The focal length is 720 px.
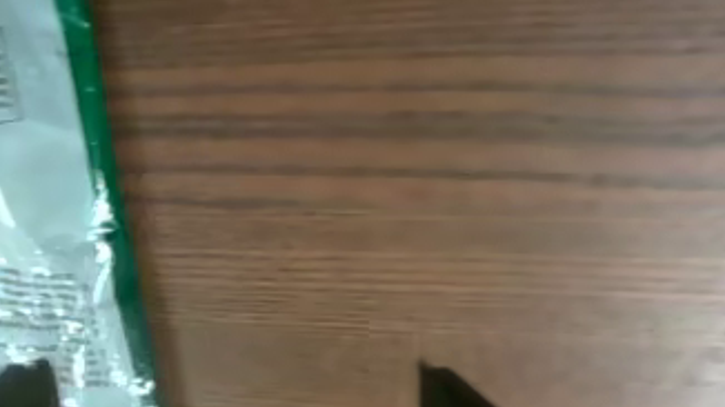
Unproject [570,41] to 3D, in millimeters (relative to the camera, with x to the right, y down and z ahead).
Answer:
(40, -33, 152)

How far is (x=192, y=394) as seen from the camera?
0.690 ft

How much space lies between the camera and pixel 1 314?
188 millimetres

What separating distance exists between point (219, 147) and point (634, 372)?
110 mm

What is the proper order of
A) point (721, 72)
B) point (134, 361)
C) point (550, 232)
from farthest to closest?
1. point (134, 361)
2. point (550, 232)
3. point (721, 72)

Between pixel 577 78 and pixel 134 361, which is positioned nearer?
pixel 577 78

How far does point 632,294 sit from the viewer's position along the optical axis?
17.6 centimetres

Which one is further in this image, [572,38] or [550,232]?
[550,232]

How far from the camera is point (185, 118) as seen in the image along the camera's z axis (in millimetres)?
170

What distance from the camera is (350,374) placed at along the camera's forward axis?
0.650ft

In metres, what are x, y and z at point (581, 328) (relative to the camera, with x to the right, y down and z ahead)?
(0.049, 0.028, 0.182)

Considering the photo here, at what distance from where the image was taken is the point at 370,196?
0.173 m

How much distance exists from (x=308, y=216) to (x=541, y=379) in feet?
0.226

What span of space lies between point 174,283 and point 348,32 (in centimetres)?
8.4

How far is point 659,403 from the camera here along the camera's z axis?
0.188 metres

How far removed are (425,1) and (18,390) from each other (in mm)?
108

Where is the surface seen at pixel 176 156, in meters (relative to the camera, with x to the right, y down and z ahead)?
(-0.046, -0.012, 0.175)

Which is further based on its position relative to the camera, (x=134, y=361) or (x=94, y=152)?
(x=134, y=361)

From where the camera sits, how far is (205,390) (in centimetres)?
20.9

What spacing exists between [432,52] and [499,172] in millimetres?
31

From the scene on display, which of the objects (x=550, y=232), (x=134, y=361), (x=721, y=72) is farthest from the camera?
(x=134, y=361)

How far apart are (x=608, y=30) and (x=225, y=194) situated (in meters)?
0.092

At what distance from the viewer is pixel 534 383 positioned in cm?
19.1
